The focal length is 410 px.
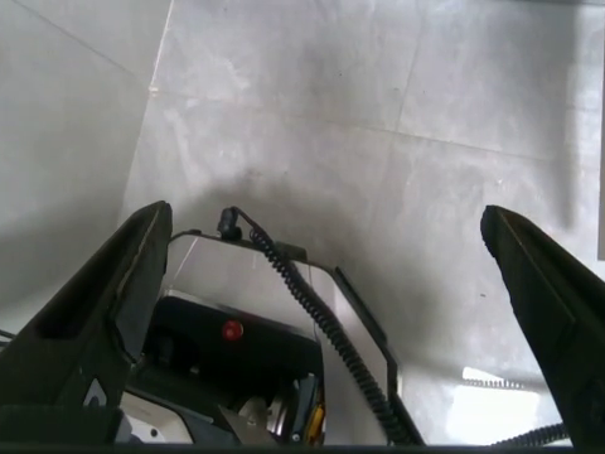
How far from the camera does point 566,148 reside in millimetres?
720

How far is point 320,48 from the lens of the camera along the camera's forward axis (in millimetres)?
850

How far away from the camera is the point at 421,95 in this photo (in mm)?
792

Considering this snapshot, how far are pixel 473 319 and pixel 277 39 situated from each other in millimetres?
684

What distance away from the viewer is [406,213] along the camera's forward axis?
30.91 inches

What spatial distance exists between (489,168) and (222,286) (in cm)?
51.9

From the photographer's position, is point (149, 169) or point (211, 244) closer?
point (211, 244)

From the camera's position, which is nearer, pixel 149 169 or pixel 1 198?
pixel 1 198

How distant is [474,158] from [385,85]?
223 mm

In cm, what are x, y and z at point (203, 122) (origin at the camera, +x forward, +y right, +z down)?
(91.5, -22.0, -23.2)

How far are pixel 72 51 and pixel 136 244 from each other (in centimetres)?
82.4

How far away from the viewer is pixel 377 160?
2.648ft

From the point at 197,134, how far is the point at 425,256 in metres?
0.552

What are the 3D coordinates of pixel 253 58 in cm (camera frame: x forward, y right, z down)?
(88.9, -10.5, -36.4)

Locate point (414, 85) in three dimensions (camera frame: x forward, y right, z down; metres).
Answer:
(0.796, 0.215, -0.274)

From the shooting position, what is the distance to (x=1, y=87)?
657 mm

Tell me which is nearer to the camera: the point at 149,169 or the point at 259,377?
the point at 259,377

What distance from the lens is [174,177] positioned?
3.049 feet

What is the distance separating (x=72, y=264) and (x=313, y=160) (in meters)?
0.559

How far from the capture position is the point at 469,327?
2.450 ft

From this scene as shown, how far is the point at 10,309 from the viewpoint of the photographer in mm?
769
